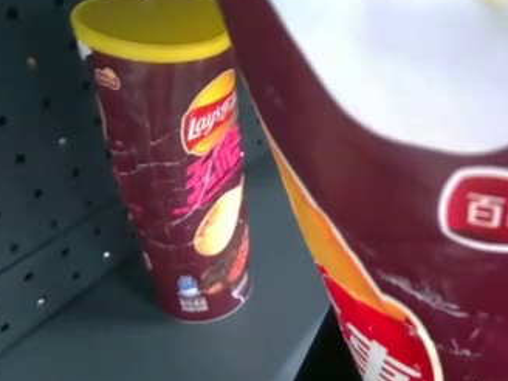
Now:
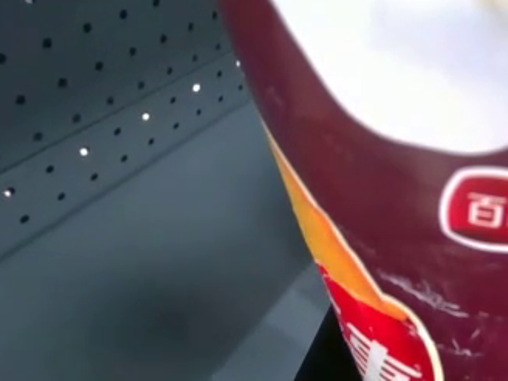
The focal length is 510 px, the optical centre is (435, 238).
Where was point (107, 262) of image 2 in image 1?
[121, 337]
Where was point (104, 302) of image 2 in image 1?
[120, 377]
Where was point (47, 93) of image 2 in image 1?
[60, 184]
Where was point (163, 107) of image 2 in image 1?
hidden
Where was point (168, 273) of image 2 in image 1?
[179, 343]
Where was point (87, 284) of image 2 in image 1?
[103, 360]
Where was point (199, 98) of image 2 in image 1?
hidden
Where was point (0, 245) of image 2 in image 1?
[21, 329]
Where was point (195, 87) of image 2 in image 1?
hidden
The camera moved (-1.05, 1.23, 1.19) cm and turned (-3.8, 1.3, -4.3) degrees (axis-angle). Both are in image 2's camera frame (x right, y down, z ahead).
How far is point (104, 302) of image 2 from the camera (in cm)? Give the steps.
Same point in image 1: (120, 377)
Lens distortion: small
With the camera's turn undone = (120, 377) rotated by (3.8, -1.3, 4.3) degrees = (100, 319)
Parallax in y = 319 - 302 = 17 px
Pixels from centre = 319 - 238 = 81 px
Depth = (focal length * move down - pixels from centre * move ahead) / parallax = (510 * 1.23 - 81 * 1.19) / 17 = (627.3 - 96.39) / 17 = 530.91 / 17 = 31.2 cm
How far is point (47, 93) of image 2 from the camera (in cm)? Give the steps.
Same point in image 1: (60, 184)
Lens distortion: too large to triangulate
Depth by eye ~ 28.2 cm
